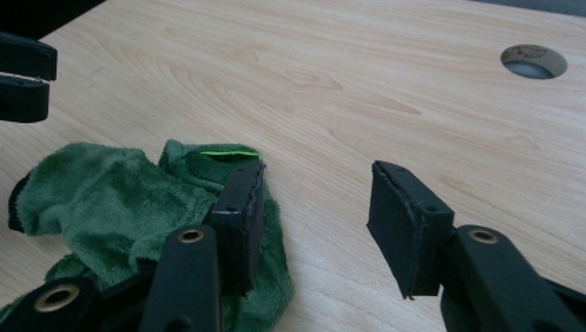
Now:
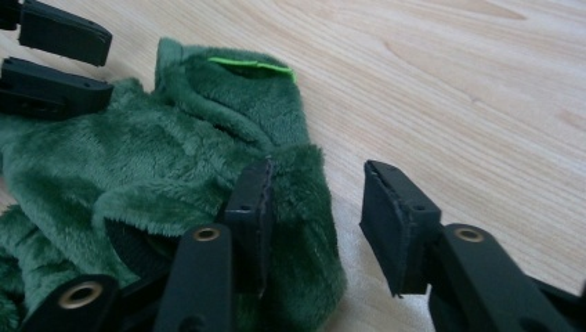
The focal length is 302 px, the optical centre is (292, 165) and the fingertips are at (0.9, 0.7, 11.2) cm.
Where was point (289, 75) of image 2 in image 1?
[256, 156]
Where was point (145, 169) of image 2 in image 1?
[162, 223]
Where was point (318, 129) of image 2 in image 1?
[283, 192]
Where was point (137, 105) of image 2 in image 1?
[148, 173]
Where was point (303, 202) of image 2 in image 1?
[264, 235]
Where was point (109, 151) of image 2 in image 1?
[135, 213]
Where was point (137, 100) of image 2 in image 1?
[147, 167]
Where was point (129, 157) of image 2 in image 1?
[149, 216]
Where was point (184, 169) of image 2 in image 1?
[187, 220]
